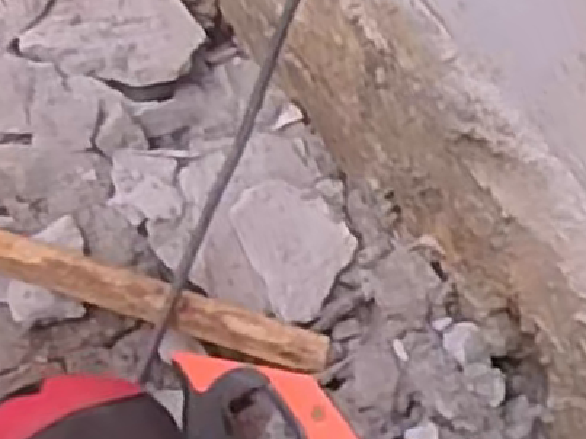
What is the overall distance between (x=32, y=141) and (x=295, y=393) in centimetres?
30.4

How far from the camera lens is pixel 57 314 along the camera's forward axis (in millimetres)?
749

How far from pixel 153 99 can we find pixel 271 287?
0.631ft

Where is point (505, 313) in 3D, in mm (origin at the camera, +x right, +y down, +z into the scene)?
(147, 65, 722)

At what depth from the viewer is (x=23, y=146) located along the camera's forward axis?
2.673ft

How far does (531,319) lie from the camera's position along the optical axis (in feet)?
2.154

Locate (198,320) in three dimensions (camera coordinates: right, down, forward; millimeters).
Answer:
(-67, 71, 738)

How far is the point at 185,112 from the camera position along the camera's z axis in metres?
0.863

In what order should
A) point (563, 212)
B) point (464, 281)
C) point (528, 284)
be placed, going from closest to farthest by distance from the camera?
point (563, 212) < point (528, 284) < point (464, 281)

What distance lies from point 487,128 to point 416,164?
109mm

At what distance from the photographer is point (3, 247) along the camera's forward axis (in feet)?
2.380

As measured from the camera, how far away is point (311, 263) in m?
0.777

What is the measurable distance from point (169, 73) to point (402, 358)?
312mm

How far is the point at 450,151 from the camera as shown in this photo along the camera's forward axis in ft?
2.110

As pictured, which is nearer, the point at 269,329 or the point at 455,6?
the point at 455,6

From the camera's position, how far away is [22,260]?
726 mm

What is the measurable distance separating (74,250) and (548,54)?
38.7 centimetres

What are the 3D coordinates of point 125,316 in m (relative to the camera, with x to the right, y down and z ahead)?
(-0.123, 0.071, 0.767)

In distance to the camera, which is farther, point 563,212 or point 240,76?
point 240,76

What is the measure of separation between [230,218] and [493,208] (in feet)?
0.730

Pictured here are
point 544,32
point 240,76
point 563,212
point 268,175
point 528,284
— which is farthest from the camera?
point 240,76

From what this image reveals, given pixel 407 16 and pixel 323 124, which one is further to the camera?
pixel 323 124

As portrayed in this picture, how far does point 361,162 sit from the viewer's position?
0.791 m
